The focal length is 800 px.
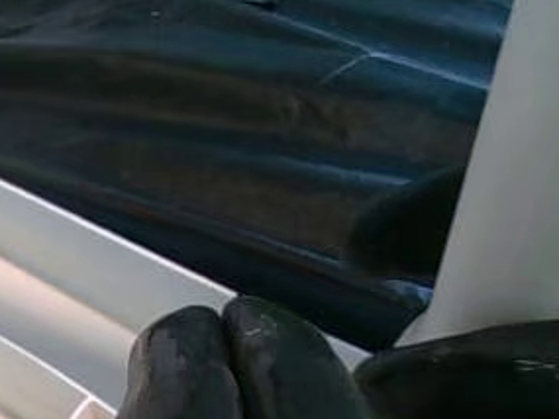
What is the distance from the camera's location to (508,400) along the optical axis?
120mm

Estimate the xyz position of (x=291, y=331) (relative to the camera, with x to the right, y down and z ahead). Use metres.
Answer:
(0.001, 0.012, 0.082)

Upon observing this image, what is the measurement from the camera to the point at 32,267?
9.17 inches

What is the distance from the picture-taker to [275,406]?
2.70 inches

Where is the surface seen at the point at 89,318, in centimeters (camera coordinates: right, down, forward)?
(-5.3, 3.0, 21.7)

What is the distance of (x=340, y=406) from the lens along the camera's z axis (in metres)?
0.070

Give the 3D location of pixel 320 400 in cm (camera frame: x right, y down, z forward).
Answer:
(0.4, 1.7, 7.0)

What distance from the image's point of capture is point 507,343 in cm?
12.5

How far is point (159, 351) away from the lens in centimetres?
7.8

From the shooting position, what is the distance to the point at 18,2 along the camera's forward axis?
0.499 m

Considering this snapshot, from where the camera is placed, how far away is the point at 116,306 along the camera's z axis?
0.214 m

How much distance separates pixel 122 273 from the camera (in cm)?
21.0
